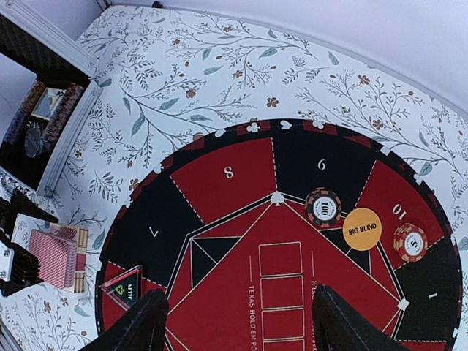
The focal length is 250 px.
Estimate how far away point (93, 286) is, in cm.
27.3
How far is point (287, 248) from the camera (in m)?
0.259
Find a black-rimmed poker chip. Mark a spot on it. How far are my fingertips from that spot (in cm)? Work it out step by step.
Where the fingertips would meet: at (238, 301), depth ~ 9.3 cm
Black-rimmed poker chip: at (322, 206), depth ~ 25.8 cm
Ahead = object depth - fingertip depth = 25.8 - 9.3 = 16.5 cm
Right of the fingertips ~ 9.4 cm
Down from the fingertips ~ -1.7 cm
Distance = sqrt(ahead**2 + right**2 + down**2) = sqrt(16.5**2 + 9.4**2 + (-1.7)**2) = 19.1 cm
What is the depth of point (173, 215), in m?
0.288
